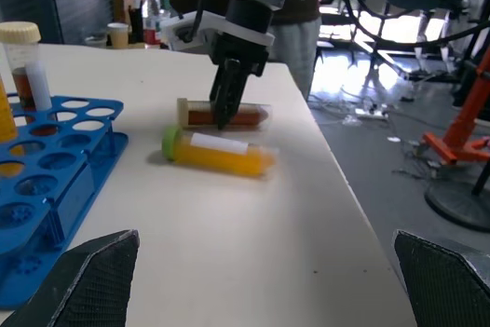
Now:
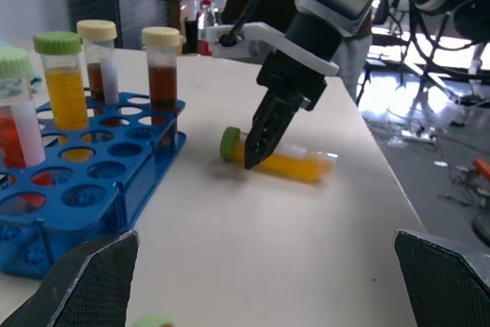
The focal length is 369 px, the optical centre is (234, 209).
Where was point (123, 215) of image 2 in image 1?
[59, 230]
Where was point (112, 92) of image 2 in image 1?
[43, 97]
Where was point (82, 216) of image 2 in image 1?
[8, 239]
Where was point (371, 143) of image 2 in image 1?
[314, 130]
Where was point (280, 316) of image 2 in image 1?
[223, 319]
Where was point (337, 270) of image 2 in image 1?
[280, 266]
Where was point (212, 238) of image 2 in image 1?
[155, 244]
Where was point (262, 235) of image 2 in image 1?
[205, 236]
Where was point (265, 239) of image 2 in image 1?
[208, 241]
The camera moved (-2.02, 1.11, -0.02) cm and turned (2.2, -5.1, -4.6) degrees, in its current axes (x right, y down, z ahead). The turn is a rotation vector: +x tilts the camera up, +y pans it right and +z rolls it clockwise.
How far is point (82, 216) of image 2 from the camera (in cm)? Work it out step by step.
In image 1: (8, 239)
Lens distortion: small
With the camera's turn undone = (8, 239) rotated by (-2.2, 5.1, 4.6) degrees = (48, 235)
Parallax in x = 48 − 82 = -34 px
Pixels from centre = 48 − 234 = -186 px
Depth = (focal length × move right − pixels from centre × move ahead) ÷ parallax = (369 × (-2.02) − (-186) × (-0.02)) ÷ (-34) = (-745.38 − 3.72) ÷ (-34) = -749.1 ÷ (-34) = 22.0 cm
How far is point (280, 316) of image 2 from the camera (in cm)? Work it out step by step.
In image 1: (223, 319)
Lens distortion: small
With the camera's turn undone = (223, 319) rotated by (-2.2, 5.1, 4.6) degrees = (246, 335)
Parallax in x = 246 − 280 = -34 px
Pixels from centre = 246 − 234 = 12 px
Depth = (focal length × move right − pixels from centre × move ahead) ÷ parallax = (369 × (-2.02) − 12 × (-0.02)) ÷ (-34) = (-745.38 − (-0.24)) ÷ (-34) = -745.14 ÷ (-34) = 21.9 cm
